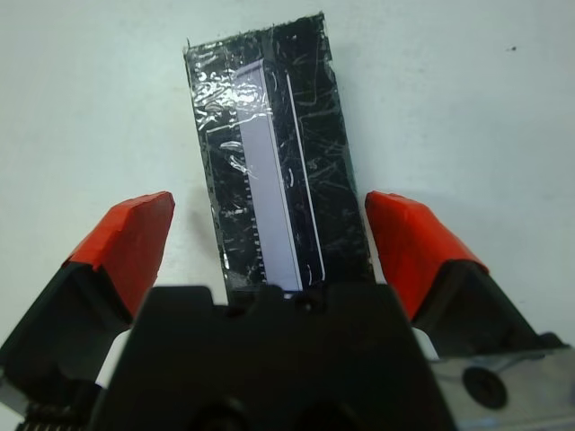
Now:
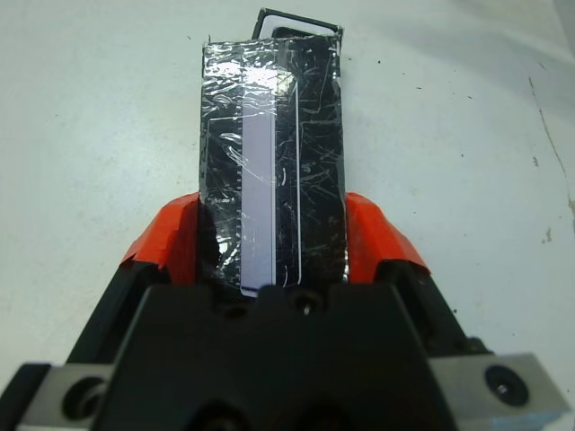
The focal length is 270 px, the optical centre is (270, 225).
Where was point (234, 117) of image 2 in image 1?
moved
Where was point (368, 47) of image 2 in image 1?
out of view
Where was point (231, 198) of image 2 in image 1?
moved
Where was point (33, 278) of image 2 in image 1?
[114, 82]
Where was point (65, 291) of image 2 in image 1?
[140, 87]
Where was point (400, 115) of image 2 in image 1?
out of view
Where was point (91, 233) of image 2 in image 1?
[146, 36]
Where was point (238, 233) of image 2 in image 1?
moved
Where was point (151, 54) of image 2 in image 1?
out of view
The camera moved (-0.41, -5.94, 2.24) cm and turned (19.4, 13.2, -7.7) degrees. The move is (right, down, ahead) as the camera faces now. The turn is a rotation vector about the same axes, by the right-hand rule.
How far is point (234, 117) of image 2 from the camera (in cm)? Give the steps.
Same point in image 1: it moved, so can't triangulate
Estimated depth: about 12.0 cm
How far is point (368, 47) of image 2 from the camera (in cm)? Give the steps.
Same point in image 1: out of view, so can't triangulate
Estimated depth: about 17.6 cm
